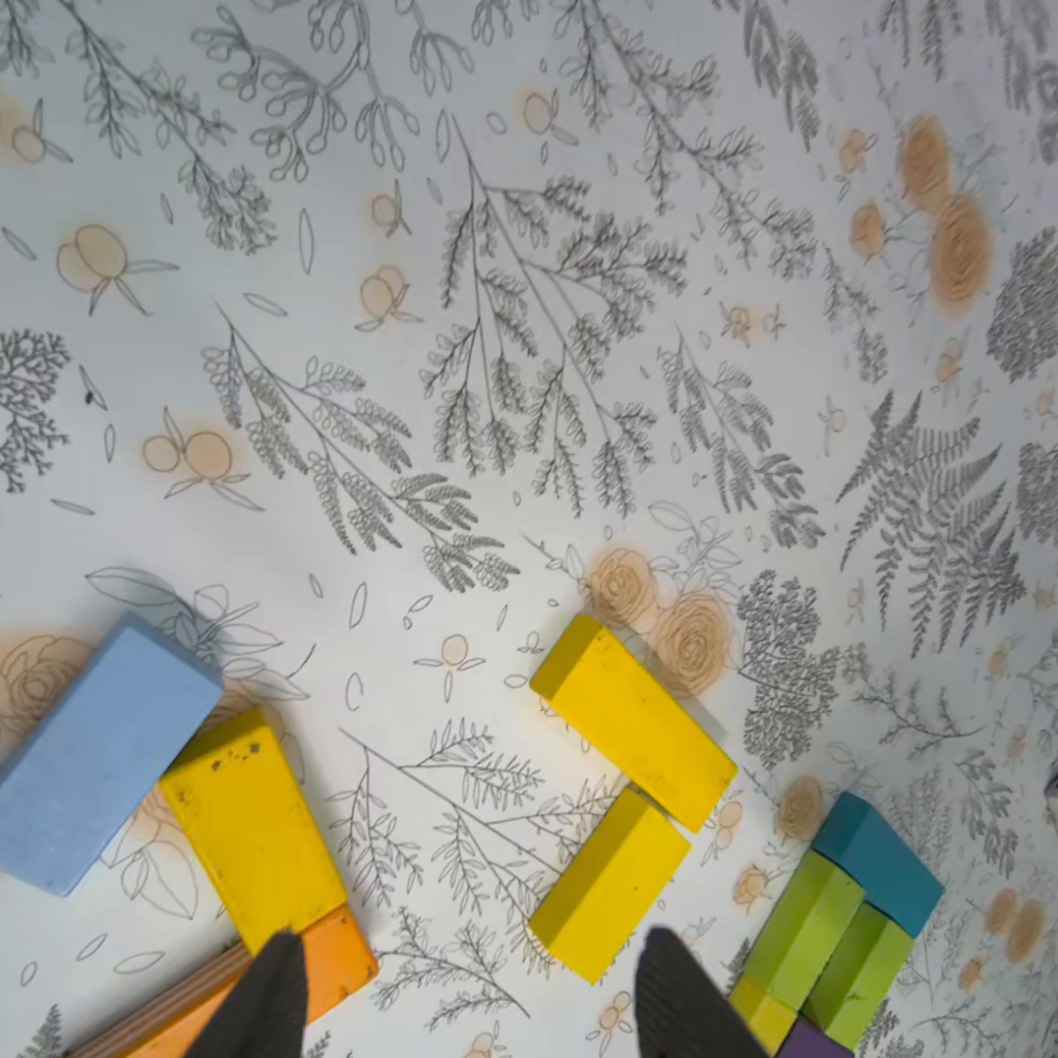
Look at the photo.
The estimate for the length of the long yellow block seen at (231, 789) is 0.062 m.
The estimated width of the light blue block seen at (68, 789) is 0.029 m.
